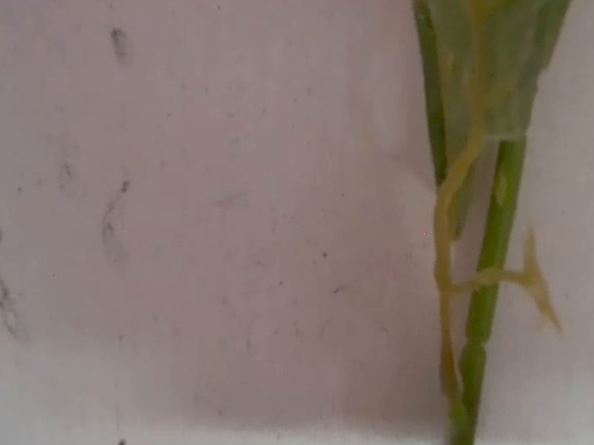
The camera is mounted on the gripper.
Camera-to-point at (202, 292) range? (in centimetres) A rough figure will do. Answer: 12 centimetres
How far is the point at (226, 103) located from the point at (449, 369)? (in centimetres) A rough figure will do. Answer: 6 centimetres
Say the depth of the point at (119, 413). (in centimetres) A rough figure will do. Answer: 12 centimetres
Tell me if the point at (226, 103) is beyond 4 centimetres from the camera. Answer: yep
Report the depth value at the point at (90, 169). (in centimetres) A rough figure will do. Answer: 12 centimetres
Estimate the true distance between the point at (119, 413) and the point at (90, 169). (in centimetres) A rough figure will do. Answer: 5 centimetres
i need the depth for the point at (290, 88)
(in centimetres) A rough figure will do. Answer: 11 centimetres
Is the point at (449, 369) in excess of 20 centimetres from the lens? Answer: nope
